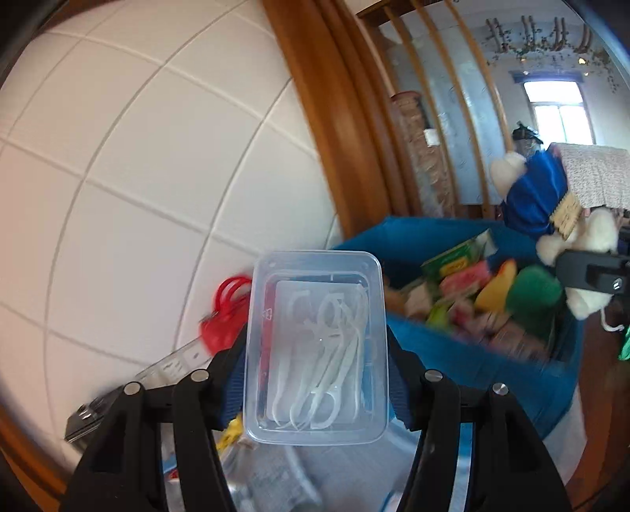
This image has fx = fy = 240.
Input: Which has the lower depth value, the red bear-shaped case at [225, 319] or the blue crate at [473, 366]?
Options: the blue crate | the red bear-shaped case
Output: the blue crate
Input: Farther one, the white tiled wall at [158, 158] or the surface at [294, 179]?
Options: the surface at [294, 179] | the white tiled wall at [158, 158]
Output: the surface at [294, 179]
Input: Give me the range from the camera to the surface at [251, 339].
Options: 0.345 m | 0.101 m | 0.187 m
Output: 0.101 m
